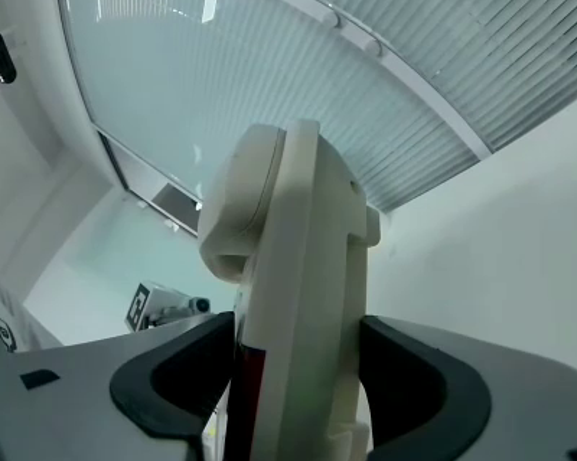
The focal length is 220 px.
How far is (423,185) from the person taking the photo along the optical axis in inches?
21.05

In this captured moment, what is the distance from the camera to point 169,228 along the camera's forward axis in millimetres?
1877

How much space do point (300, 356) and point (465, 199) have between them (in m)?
0.431

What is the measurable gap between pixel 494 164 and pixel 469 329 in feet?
0.955

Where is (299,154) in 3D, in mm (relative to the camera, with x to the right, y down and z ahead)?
(5, -34, 92)

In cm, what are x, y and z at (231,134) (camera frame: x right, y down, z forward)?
(-19.4, -31.9, 67.5)

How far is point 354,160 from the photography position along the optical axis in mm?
572

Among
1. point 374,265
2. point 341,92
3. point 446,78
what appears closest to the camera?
point 446,78

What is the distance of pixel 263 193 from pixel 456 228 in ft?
1.300

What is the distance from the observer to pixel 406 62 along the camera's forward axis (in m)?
0.313

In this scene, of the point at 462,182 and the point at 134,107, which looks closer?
the point at 462,182

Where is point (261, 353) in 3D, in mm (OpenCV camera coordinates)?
(-10, 47, 78)

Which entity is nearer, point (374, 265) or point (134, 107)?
point (374, 265)

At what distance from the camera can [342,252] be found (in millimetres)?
96

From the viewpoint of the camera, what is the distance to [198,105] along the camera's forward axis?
62.4 centimetres

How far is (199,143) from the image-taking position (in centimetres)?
77.6

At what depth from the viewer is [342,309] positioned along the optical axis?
0.092 meters

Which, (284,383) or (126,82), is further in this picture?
(126,82)

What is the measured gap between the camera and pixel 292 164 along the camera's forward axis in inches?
3.62

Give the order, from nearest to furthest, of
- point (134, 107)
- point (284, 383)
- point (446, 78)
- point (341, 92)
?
point (284, 383) < point (446, 78) < point (341, 92) < point (134, 107)

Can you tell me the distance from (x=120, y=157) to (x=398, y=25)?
192.7 cm

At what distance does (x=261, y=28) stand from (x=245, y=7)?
61 mm
